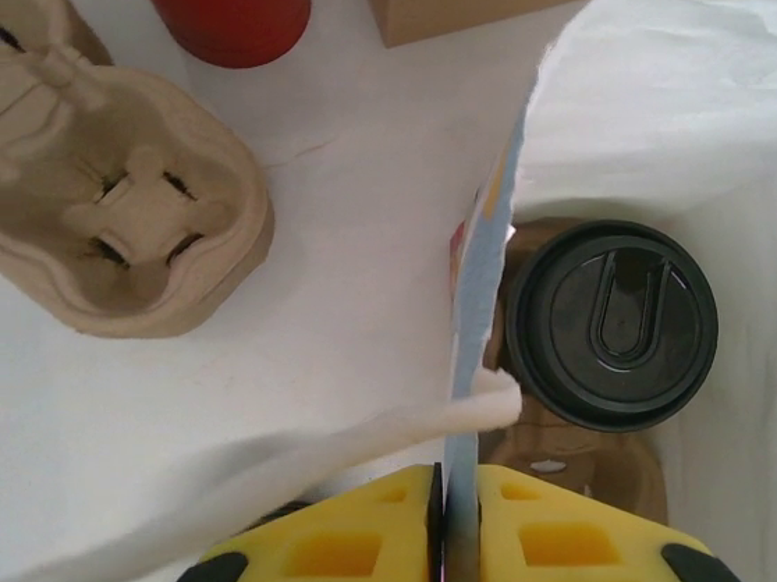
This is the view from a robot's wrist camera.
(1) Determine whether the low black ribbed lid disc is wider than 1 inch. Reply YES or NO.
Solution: YES.
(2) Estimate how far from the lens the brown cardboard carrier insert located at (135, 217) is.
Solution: Around 10.5 inches.
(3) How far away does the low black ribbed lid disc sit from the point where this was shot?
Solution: Around 8.7 inches.
